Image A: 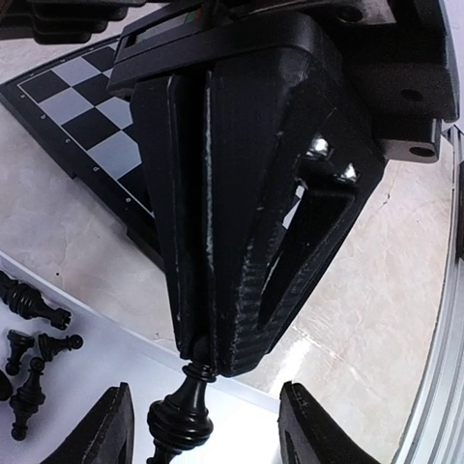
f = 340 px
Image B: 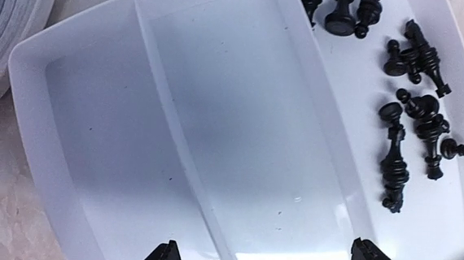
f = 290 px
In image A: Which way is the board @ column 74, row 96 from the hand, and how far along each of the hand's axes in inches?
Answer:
3.8in left, 3.0in up, 7.7in forward
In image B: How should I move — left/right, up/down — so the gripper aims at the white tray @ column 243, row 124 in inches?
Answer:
0.4in left, 0.4in up
